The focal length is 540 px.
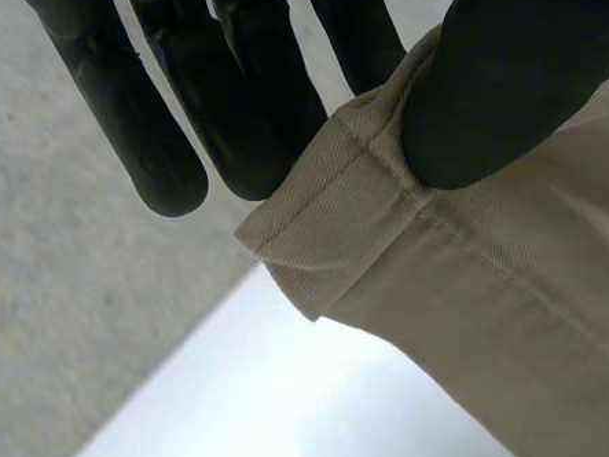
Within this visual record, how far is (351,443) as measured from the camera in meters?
0.326

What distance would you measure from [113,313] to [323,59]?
0.415 meters

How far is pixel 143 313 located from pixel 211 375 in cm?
15.6

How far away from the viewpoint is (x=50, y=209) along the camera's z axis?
60.2 cm

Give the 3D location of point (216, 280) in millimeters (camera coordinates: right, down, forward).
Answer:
(-110, 64, 684)

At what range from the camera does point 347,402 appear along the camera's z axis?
35.7 centimetres

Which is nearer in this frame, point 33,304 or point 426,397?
point 426,397

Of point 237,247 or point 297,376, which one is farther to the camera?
point 237,247

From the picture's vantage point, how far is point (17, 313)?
59.9 cm

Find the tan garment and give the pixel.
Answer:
[536, 325]

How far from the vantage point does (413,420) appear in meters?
0.307

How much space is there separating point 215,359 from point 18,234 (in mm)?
256

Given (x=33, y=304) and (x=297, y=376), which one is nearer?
(x=297, y=376)

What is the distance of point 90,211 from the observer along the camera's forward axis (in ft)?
2.030

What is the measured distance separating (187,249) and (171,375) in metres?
0.147

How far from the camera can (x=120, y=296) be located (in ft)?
2.100

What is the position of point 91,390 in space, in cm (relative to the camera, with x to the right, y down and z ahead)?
(-24.6, 18.7, 63.7)

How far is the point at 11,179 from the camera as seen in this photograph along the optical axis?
585 mm
